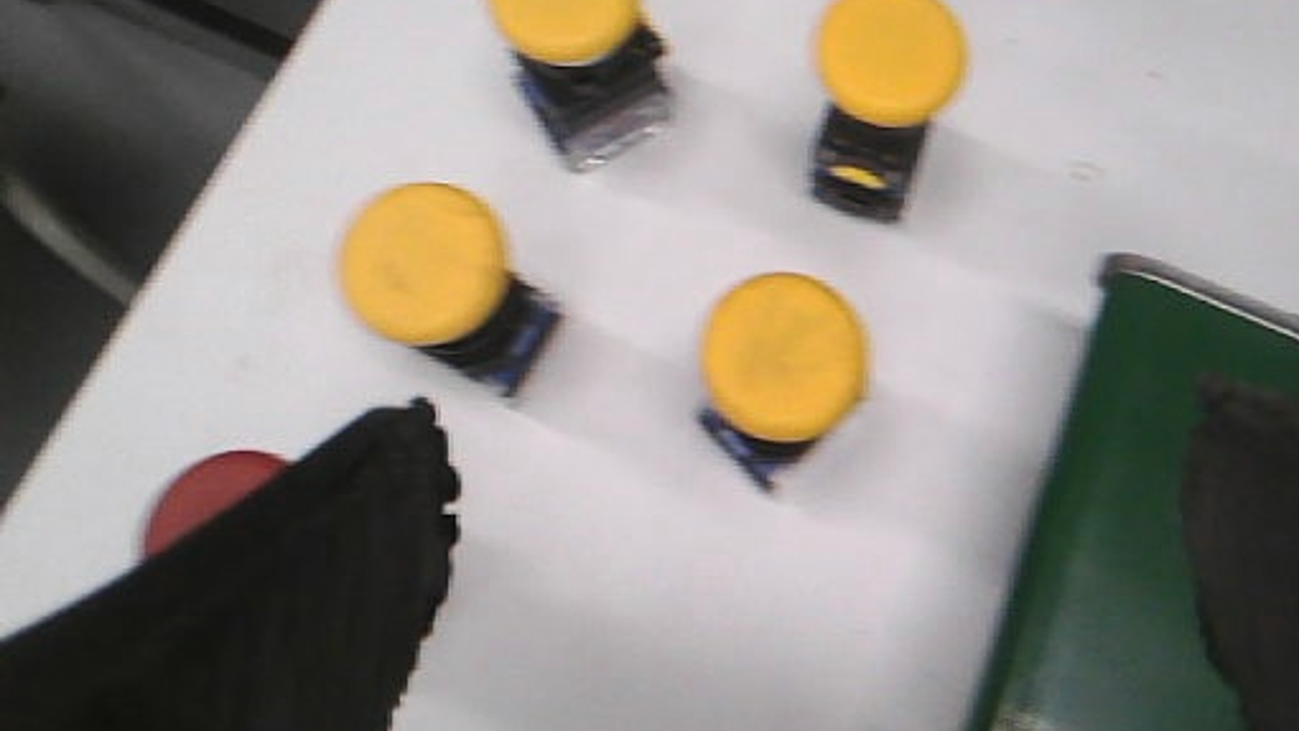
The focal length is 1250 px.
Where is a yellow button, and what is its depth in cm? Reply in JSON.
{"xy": [783, 345], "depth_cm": 27.6}
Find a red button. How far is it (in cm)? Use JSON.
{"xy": [212, 485], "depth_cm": 26.0}
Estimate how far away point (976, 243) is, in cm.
36.5
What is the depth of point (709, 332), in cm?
27.7
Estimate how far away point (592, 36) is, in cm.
30.0
